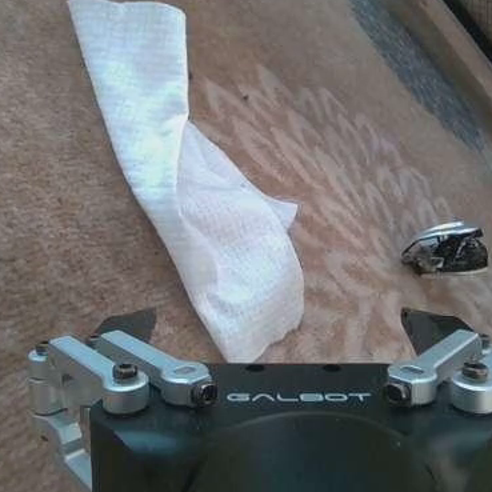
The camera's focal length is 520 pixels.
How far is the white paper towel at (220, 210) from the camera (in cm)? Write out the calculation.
Physical size ≈ 21.0 cm
Edges: (110, 2), (285, 332)
Size in the image = √((285 - 110)² + (332 - 2)²) = 374 px
Distance from the camera = focal length · physical size / size in the image = 520 · 21.0 / 374 = 29.2 cm
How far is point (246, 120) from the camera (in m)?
0.385
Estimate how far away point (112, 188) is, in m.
0.253
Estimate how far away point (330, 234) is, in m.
0.376
